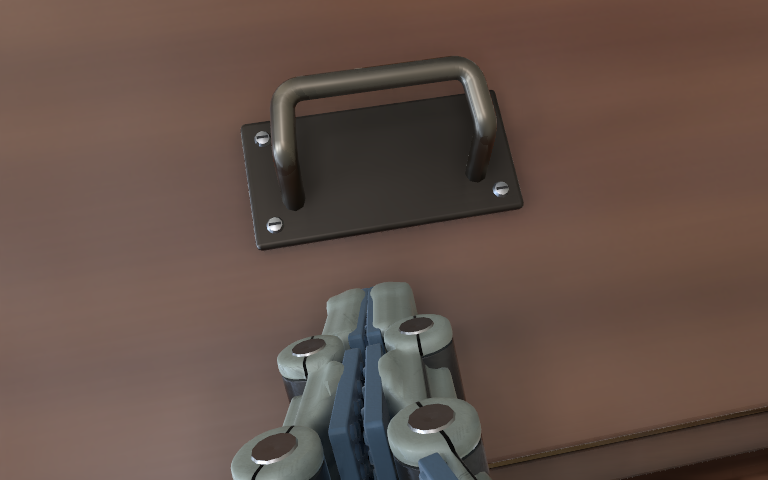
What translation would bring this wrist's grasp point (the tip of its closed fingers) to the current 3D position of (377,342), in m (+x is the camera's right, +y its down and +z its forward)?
(0.001, -0.005, -0.018)

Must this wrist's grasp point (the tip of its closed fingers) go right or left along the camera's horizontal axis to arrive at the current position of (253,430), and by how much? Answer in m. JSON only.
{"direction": "left", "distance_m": 0.036}

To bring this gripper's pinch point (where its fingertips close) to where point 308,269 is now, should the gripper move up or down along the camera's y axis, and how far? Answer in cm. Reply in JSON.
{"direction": "up", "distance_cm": 2.1}

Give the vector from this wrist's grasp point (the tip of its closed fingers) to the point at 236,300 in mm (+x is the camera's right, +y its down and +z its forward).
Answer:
(-43, -11, 24)

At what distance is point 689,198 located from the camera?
21.0cm

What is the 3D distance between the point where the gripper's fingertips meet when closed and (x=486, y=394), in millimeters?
43

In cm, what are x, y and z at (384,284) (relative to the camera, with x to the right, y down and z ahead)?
(0.0, 1.3, 17.7)

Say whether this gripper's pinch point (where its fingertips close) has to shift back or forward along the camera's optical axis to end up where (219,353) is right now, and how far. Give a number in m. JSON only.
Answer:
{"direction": "forward", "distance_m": 0.020}

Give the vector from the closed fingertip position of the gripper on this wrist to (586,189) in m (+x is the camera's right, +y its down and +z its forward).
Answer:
(0.070, -0.047, 0.041)

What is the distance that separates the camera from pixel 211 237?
19.7 centimetres

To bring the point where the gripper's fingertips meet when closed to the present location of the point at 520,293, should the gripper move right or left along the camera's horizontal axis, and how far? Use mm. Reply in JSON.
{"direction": "right", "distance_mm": 46}

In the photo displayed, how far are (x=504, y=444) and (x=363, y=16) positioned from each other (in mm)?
152

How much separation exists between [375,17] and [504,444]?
5.93 inches

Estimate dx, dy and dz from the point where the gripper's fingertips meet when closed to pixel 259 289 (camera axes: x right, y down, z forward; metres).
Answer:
(-0.037, -0.014, 0.026)

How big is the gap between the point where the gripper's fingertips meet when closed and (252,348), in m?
0.043

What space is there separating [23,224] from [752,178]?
0.790ft

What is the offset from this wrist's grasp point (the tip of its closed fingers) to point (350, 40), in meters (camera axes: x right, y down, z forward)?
(-0.010, -0.100, 0.052)

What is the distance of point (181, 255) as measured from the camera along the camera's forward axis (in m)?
0.195

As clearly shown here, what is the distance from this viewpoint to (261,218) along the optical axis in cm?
19.6

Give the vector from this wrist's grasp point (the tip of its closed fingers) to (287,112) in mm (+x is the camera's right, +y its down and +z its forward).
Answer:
(-25, -66, 8)
